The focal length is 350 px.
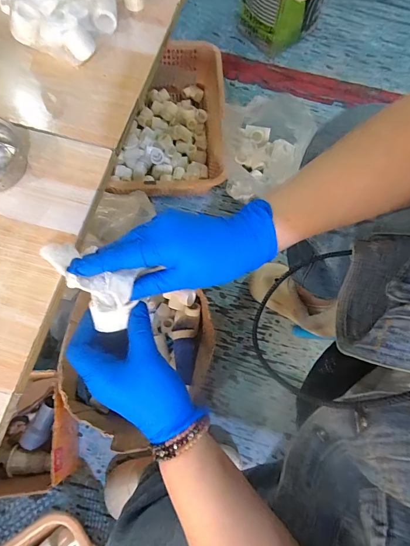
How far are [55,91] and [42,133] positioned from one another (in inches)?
2.73

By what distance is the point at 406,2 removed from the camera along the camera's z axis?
1.23 meters

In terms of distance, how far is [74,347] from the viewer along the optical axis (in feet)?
0.94

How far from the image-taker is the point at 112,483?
2.185ft

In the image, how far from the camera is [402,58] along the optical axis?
113.1 centimetres

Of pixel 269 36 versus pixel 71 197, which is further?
pixel 269 36

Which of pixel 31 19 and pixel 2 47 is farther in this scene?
pixel 2 47

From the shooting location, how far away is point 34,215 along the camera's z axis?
358mm

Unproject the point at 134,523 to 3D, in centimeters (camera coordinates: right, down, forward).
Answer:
(-6.9, 24.1, 33.4)

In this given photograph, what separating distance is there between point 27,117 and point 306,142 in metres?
0.60

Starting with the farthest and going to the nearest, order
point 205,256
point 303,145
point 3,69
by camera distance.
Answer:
point 303,145, point 3,69, point 205,256

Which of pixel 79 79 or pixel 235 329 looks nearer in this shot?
pixel 79 79

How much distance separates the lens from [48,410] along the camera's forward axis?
2.191 feet

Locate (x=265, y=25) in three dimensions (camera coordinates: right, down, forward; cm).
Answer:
(17.3, -71.3, 101.6)

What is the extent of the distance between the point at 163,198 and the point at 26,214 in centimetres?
55.0

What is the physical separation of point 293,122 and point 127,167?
0.43 metres

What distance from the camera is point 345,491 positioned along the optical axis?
12.62 inches

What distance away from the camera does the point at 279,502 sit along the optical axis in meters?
0.30

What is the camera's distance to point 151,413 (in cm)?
28.1

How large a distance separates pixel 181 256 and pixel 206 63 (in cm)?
88.3

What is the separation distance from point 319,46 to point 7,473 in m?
1.40

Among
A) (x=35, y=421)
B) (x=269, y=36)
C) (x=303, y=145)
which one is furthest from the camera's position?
(x=269, y=36)

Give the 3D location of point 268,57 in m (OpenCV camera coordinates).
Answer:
(0.196, -0.672, 1.099)
